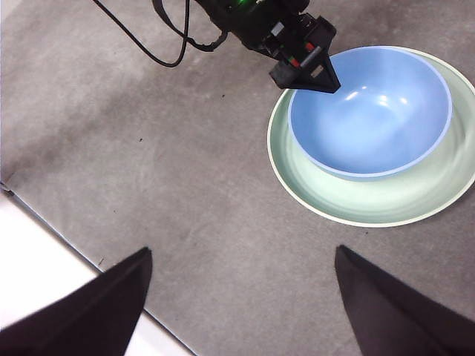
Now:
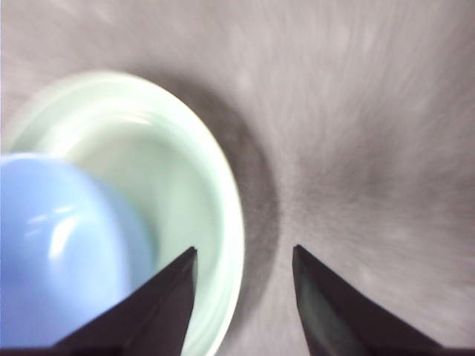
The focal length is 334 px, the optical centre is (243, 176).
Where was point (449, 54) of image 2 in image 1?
[426, 41]
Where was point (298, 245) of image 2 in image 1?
on the gripper
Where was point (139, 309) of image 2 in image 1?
on the gripper
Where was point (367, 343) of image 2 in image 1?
on the gripper
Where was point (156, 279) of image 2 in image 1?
on the gripper
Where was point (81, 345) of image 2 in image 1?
on the gripper
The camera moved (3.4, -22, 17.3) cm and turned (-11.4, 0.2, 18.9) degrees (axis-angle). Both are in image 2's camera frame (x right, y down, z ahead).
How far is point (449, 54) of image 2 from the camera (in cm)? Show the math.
Match in image 1: (426, 41)
Lens distortion: small
Without the rotation = (426, 41) rotated by (11.4, -0.2, -18.9) degrees = (376, -105)
Parallax in y = -105 - 54 = -159 px
Pixels from centre = -105 - 176 = -281 px
Depth = (focal length * move down - pixels from centre * move ahead) / parallax = (334 * (-22) - (-281) * 17.3) / (-159) = (-7348 - (-4861.3)) / (-159) = -2486.7 / (-159) = 15.6 cm
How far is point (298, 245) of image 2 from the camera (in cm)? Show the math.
Match in image 1: it moves with the camera, so can't triangulate
Depth: about 12.3 cm
